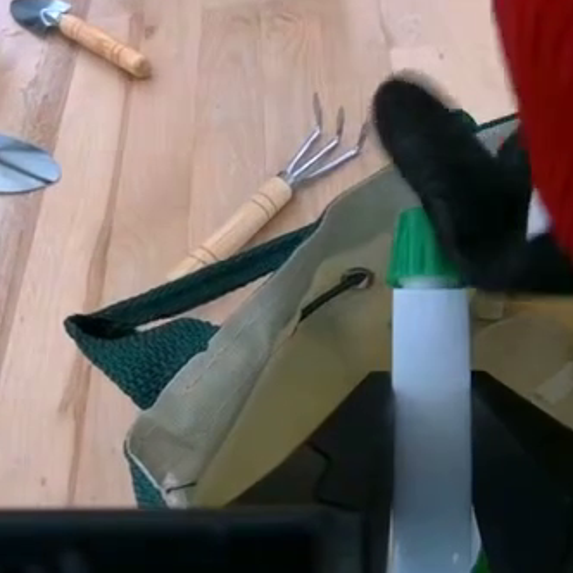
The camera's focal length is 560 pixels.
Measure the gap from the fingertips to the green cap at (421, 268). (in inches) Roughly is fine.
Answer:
Roughly 1 in.
